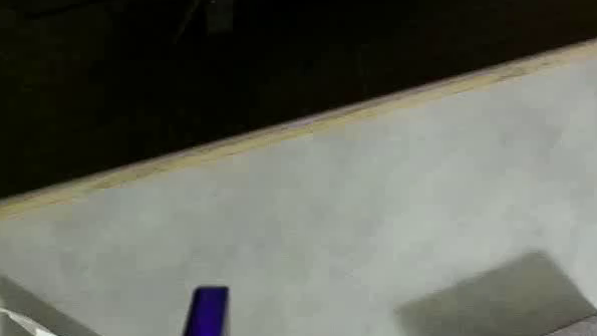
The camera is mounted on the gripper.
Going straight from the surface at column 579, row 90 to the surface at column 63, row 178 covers 0.983 m.
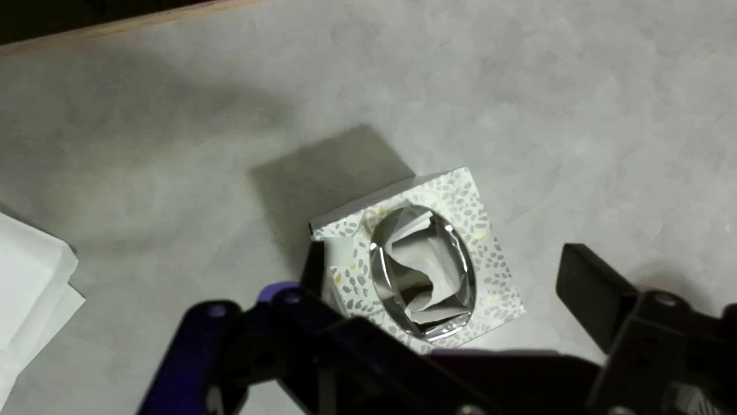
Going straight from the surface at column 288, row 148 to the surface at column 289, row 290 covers 0.295 m.
